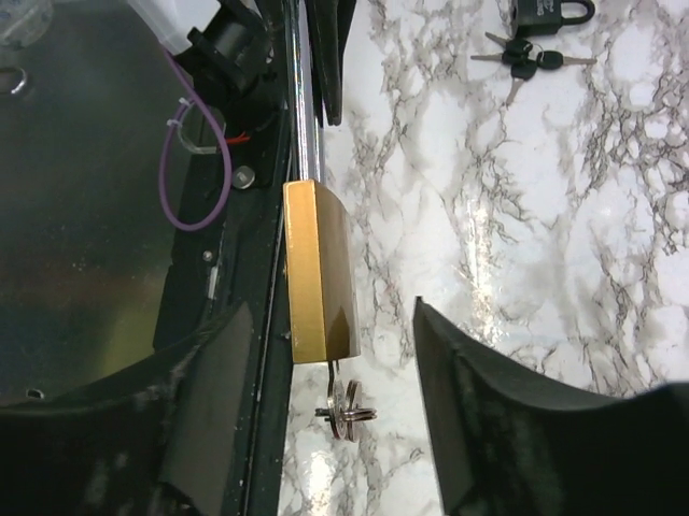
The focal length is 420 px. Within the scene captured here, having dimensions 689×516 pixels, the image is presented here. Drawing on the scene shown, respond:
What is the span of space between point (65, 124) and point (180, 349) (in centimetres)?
64.7

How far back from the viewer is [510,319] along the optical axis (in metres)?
0.398

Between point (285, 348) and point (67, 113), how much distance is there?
48.5 centimetres

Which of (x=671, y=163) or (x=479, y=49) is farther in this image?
(x=479, y=49)

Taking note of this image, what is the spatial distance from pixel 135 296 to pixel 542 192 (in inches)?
18.08

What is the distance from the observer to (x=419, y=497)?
0.365m

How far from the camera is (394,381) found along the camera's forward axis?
15.76 inches

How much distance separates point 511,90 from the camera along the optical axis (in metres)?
0.474

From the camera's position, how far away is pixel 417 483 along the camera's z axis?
369 millimetres

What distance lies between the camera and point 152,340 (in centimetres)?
45.9

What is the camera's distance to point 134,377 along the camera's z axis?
0.086 metres

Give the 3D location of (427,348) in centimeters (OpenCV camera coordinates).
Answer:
(2.4, 2.6, 12.4)

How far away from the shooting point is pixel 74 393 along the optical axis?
0.251ft

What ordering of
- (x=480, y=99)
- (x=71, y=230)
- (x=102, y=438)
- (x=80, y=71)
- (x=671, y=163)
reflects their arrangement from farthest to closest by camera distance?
1. (x=80, y=71)
2. (x=71, y=230)
3. (x=480, y=99)
4. (x=671, y=163)
5. (x=102, y=438)

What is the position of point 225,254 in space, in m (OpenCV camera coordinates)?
(-0.137, -0.007, 0.477)

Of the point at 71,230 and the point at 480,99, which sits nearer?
the point at 480,99

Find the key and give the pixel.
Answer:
(334,377)

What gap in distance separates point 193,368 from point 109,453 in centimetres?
3.3
